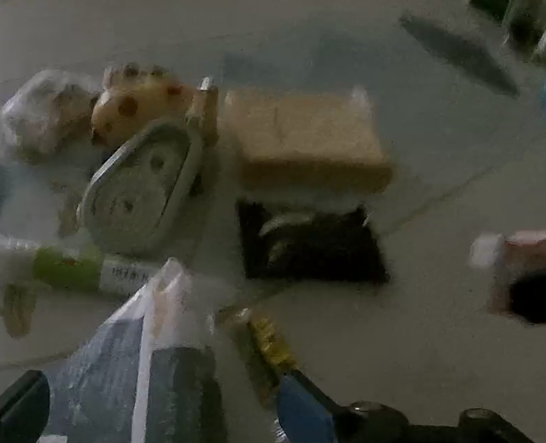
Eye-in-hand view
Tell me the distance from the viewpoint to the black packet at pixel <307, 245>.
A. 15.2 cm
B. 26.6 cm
B
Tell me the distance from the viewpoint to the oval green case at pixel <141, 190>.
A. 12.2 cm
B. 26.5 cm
B
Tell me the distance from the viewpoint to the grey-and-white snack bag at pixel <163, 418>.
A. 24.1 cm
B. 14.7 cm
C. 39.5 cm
B
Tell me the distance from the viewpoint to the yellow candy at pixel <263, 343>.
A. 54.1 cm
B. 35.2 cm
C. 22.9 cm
C
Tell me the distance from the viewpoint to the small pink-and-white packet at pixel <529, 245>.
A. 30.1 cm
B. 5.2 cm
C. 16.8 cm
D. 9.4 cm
C
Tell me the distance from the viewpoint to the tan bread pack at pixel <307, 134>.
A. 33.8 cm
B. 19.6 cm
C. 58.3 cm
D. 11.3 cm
A
